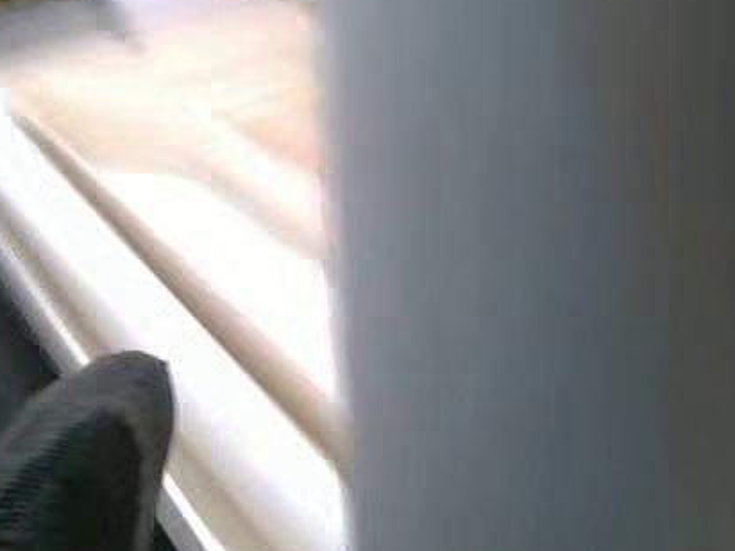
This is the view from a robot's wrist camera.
**What's the camera's distance to pixel (392, 337)?**
I'd estimate 0.063 m.

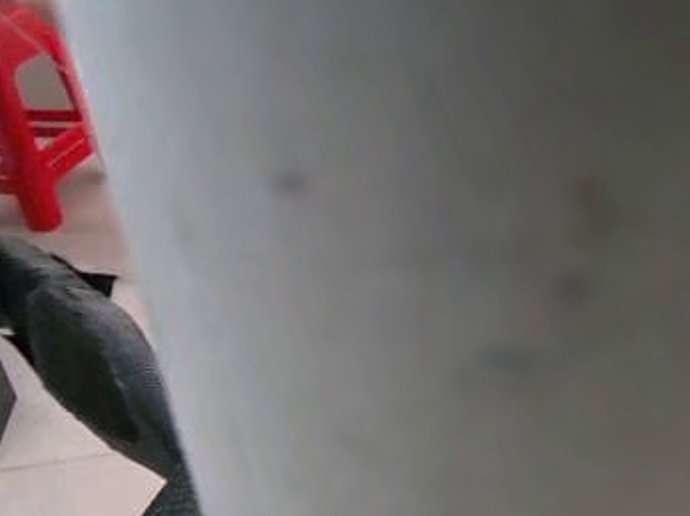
**What's the camera's distance to pixel (521, 437)?**
I'd estimate 0.046 m.

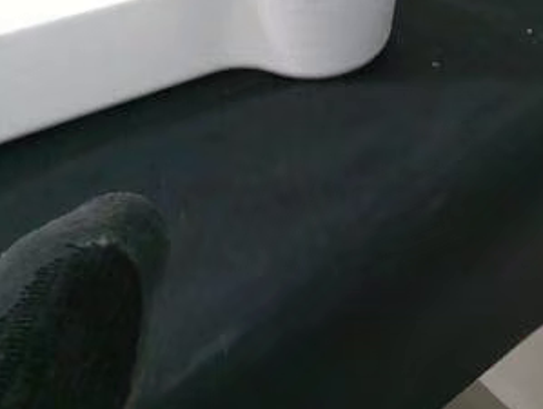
**What's the camera's distance to pixel (89, 259)?**
I'd estimate 0.080 m.

